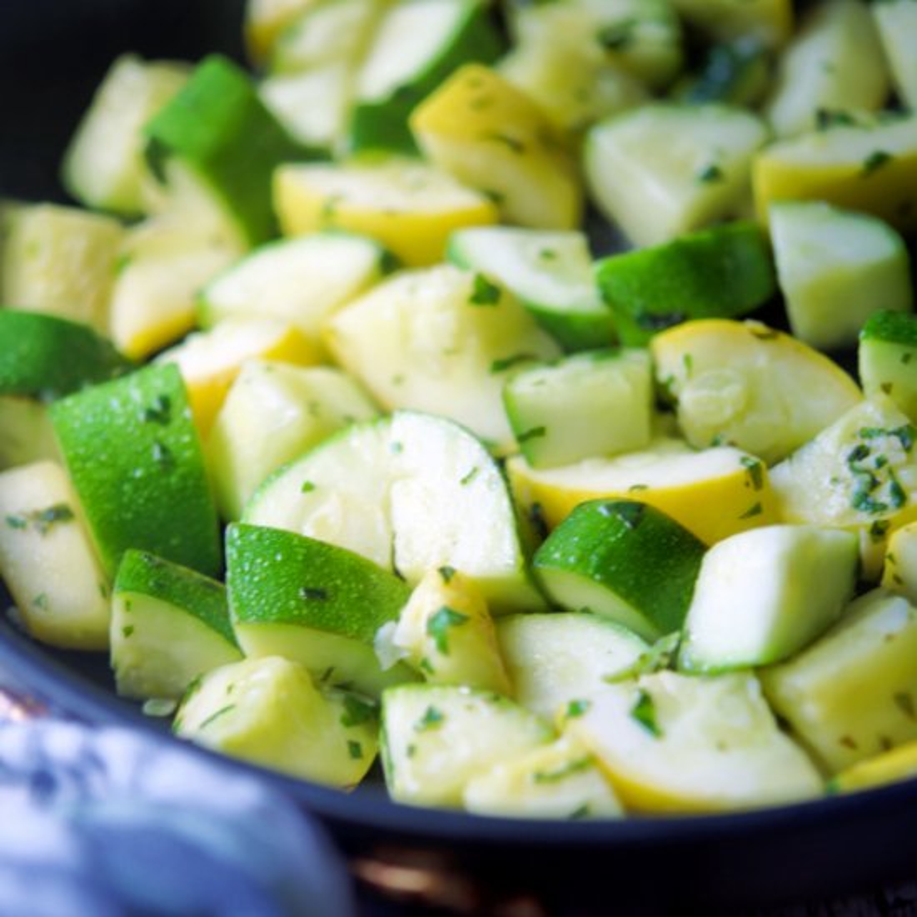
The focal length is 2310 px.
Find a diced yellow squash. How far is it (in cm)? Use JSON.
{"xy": [657, 484], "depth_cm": 29.2}
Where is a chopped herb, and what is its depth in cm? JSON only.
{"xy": [651, 659], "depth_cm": 27.4}
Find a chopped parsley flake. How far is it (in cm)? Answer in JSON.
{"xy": [42, 519], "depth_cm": 31.1}
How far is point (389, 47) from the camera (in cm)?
39.3
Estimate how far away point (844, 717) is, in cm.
26.3
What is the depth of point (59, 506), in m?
0.312
